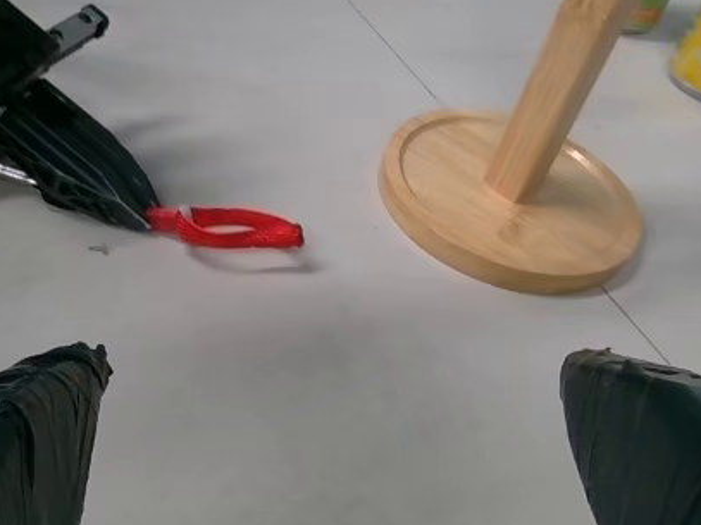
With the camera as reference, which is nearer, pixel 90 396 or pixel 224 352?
pixel 90 396

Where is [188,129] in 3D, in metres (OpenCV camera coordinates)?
(-0.080, -0.065, 0.331)

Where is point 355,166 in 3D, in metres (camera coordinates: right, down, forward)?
(0.002, -0.048, 0.346)

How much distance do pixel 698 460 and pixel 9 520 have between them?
0.069 meters

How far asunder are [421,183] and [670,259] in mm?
128

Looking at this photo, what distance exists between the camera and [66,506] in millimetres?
79

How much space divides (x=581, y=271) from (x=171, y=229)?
0.172 meters

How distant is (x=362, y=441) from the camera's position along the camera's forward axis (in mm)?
227

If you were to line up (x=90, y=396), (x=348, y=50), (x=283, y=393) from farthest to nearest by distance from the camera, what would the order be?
(x=348, y=50), (x=283, y=393), (x=90, y=396)

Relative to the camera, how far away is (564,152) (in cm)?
35.9

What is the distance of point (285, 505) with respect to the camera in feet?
0.666

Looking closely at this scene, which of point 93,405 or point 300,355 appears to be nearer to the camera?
point 93,405

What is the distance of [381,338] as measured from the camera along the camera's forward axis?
0.871 ft

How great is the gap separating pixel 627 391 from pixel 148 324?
188 millimetres

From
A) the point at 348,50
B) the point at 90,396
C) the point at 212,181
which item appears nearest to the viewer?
the point at 90,396

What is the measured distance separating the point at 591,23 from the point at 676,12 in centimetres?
33.3

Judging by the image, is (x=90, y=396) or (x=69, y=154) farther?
(x=69, y=154)

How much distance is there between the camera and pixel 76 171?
255mm

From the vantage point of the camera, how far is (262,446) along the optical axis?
0.216 m

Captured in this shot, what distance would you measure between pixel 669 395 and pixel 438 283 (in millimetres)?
218

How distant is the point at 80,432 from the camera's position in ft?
0.283

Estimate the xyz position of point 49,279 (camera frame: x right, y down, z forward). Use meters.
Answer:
(-0.114, 0.006, 0.244)

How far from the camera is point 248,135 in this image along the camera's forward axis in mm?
341
